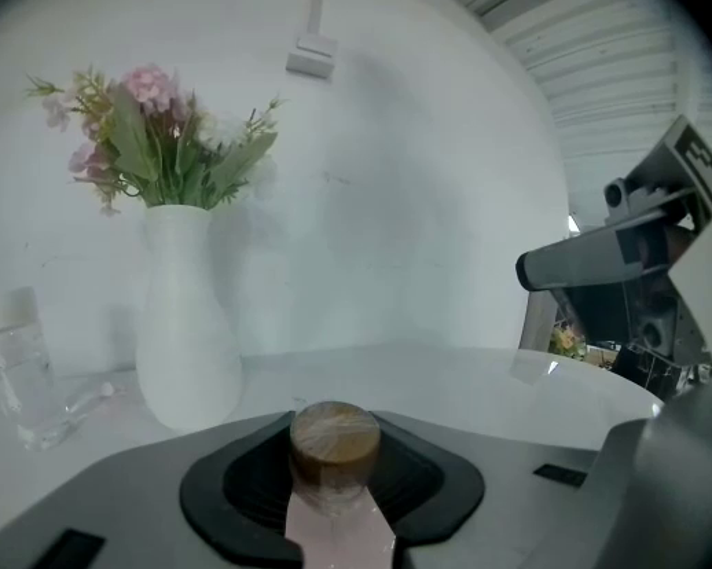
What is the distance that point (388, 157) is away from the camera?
408 millimetres

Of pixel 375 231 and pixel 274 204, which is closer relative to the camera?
pixel 274 204

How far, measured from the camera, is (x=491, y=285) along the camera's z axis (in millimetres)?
633

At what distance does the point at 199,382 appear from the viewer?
0.14 m

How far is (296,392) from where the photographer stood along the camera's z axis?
226 millimetres

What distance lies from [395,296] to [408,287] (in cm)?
4.1

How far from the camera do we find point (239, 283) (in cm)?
29.7

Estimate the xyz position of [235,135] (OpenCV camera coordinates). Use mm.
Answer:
(-95, -127, 138)

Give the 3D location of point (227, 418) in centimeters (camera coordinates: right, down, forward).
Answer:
(-12.5, 13.1, 15.5)

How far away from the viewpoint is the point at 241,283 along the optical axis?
29.8 centimetres

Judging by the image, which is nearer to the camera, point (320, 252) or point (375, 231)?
point (320, 252)

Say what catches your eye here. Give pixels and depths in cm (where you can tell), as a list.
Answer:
- brown wood-like cap (334, 437)
- vase (180, 334): 13.0 cm

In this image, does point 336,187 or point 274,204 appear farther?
point 336,187

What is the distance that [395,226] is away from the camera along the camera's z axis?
42.8 centimetres

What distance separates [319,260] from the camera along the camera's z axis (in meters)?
0.36

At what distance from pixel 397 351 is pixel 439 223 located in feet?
1.04

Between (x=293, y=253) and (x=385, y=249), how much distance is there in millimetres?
185

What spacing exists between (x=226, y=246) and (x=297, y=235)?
116mm
